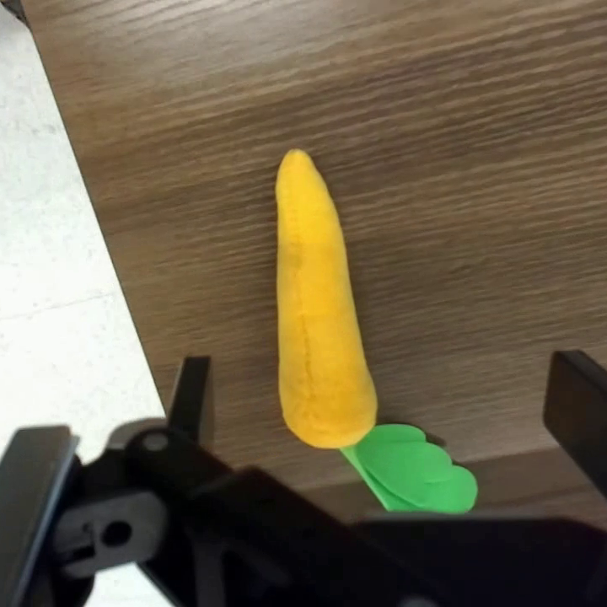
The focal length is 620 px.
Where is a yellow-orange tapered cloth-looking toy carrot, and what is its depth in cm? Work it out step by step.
Position in the image: (326, 382)
Edges: (280, 166), (338, 448)
Size in pixels = sqrt((338 - 280)**2 + (448 - 166)**2) = 288 px
True size ~ 10.4 cm
Depth = focal length * true size / size in pixels = 620 * 10.4 / 288 = 22.4 cm
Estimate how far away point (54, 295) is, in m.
1.043
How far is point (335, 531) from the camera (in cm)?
8.4
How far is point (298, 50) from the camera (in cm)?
22.7
